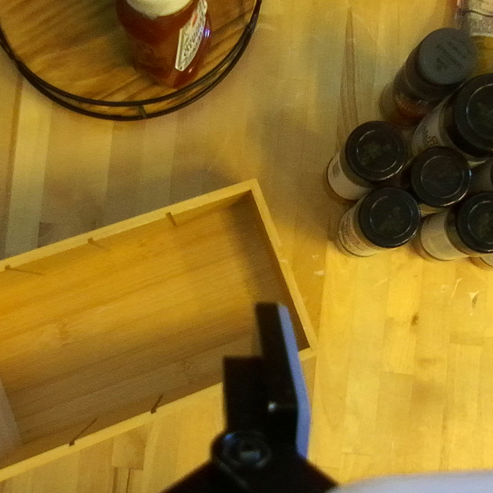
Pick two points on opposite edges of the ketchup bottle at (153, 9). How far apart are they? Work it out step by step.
Real size ≈ 6.0 cm
Endpoints: (117, 14), (206, 2)
Apparent size = √((206 − 117)² + (14 − 2)²) = 90 px
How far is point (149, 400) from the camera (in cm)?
54.6
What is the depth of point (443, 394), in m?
0.569
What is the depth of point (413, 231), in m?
0.460
